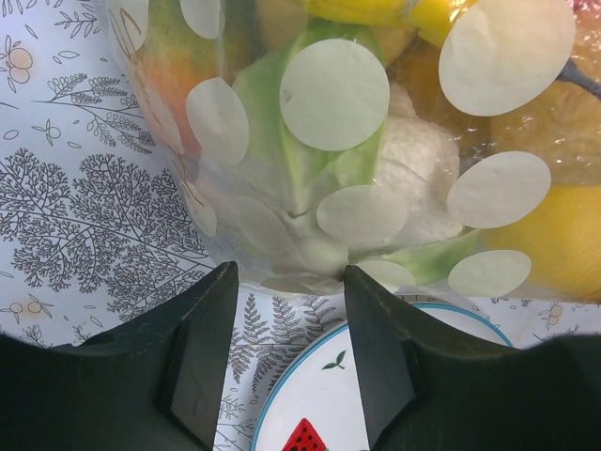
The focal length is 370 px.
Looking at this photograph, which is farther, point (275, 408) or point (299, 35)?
point (275, 408)

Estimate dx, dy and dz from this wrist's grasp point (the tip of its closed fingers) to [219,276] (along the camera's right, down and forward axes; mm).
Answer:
(-24, -2, -25)

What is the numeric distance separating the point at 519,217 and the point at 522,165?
0.067 feet

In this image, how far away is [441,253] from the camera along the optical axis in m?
0.133

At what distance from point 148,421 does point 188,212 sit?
156 millimetres

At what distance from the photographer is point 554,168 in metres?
0.105

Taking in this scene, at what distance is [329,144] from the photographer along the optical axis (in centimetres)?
10.5

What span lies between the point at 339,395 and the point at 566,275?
163 millimetres

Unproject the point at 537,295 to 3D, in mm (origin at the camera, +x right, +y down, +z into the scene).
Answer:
(98, 26, 145)

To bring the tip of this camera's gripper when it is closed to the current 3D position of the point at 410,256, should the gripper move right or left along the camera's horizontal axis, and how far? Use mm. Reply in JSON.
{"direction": "right", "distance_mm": 45}

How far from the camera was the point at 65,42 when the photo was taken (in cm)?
18.1

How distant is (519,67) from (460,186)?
0.036m

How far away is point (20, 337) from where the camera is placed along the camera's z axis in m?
0.205

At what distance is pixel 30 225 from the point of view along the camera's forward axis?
7.68 inches

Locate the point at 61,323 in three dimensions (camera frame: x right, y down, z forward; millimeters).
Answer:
(-133, 54, 208)

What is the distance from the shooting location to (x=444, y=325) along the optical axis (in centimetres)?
8.5

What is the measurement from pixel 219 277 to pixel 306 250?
0.108 ft

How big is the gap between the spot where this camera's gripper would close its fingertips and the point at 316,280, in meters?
0.011

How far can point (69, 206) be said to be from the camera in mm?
197

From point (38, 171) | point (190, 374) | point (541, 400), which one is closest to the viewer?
point (541, 400)

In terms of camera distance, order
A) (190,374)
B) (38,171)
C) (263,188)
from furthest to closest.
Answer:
(38,171), (263,188), (190,374)

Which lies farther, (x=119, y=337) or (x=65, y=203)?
(x=65, y=203)

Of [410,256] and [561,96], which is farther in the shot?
[410,256]

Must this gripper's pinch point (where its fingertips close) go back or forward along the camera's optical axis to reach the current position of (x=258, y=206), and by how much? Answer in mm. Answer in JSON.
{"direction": "back", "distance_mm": 23}

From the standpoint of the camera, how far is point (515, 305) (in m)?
0.272

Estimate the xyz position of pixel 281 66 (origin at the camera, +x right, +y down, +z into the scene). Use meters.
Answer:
(-0.003, -0.043, 0.097)

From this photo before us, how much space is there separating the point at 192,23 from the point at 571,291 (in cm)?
16.2
